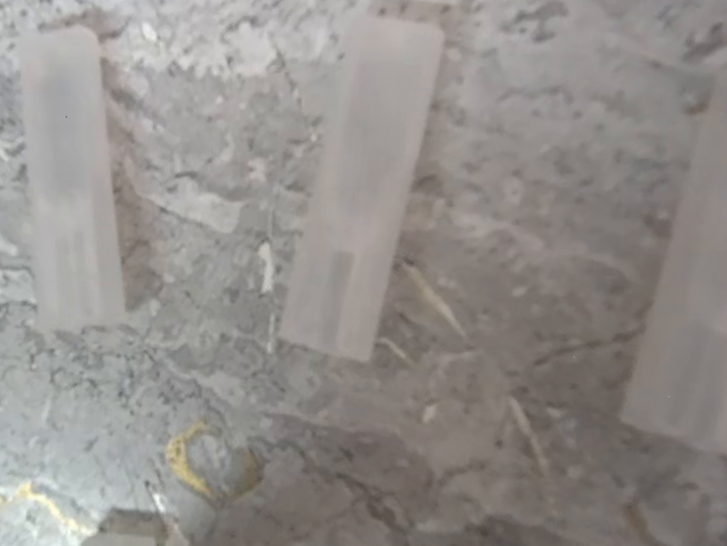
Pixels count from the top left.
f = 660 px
**Question:** Compute the depth of the spot at (x=438, y=175) in camera coordinates. Tell me briefly.
**Answer:** Somewhere near 97 mm.

**Question:** Distance, the caps at (x=368, y=185) to the spot at (x=371, y=436)? Answer in a sentence.
**Answer:** It's about 34 mm.

**Question:** Estimate the distance from the camera to the spot at (x=693, y=409). Answer in a sentence.
**Answer:** It's 95 mm away.

